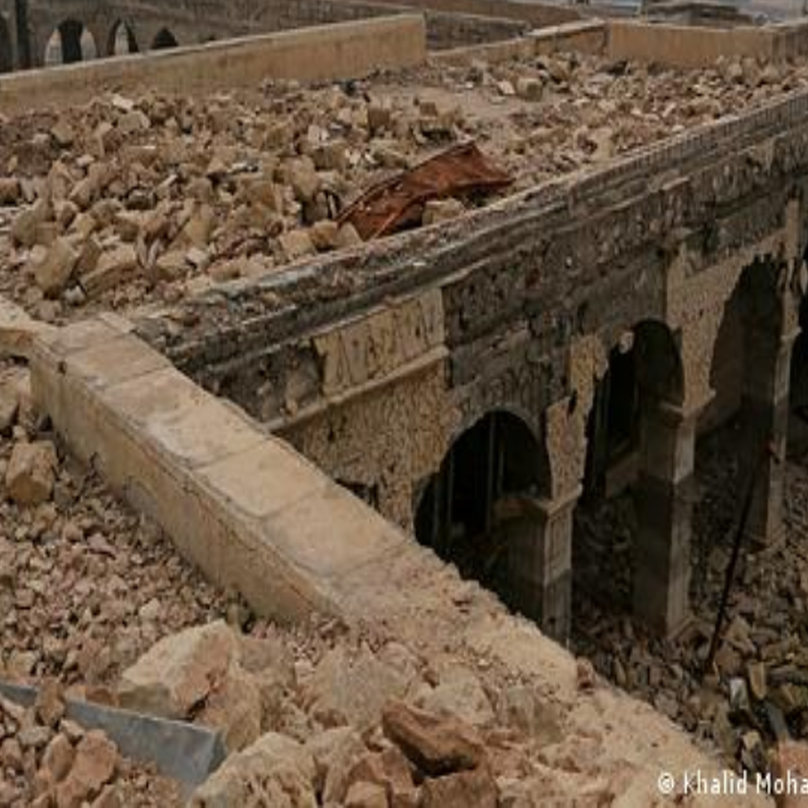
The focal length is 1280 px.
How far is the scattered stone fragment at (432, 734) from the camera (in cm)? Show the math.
Opposite edges: (394, 702), (464, 771)
True size ≈ 24.9 cm
Size in pixels = √((464 - 394)² + (771 - 702)²) = 98 px
Depth = focal length × true size / size in pixels = 1280 × 24.9 / 98 = 325.2 cm
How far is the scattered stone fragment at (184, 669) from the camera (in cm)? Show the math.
Opposite edges: (221, 619), (138, 711)
True size ≈ 35.3 cm
Size in pixels = √((221 - 138)² + (711 - 619)²) = 124 px
Depth = focal length × true size / size in pixels = 1280 × 35.3 / 124 = 364.4 cm
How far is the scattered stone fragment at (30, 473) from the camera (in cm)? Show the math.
Opposite edges: (32, 441), (31, 506)
True size ≈ 27.1 cm
Size in pixels = √((32 - 31)² + (506 - 441)²) = 65 px
Depth = focal length × true size / size in pixels = 1280 × 27.1 / 65 = 533.7 cm
